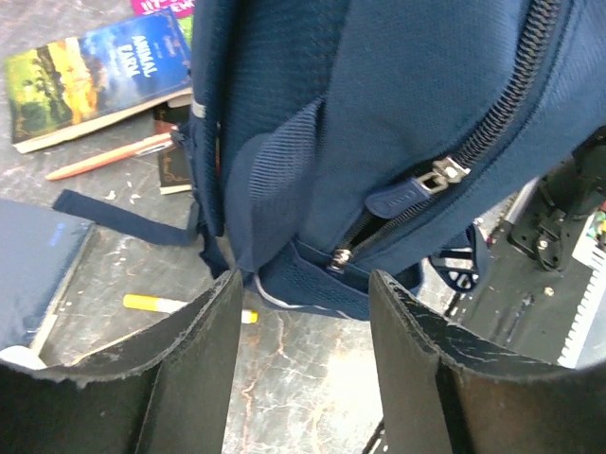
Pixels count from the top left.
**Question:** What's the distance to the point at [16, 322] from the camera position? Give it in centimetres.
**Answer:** Estimated at 35.2 cm.

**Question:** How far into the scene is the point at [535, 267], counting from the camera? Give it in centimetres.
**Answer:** The point at [535, 267] sits about 44.8 cm away.

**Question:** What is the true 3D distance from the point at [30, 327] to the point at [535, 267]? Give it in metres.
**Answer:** Straight line: 0.503 m.

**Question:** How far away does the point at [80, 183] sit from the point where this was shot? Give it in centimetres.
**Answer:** 44.0 cm from the camera.

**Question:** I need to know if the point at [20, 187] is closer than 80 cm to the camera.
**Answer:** yes

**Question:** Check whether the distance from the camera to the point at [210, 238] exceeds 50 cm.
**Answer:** no

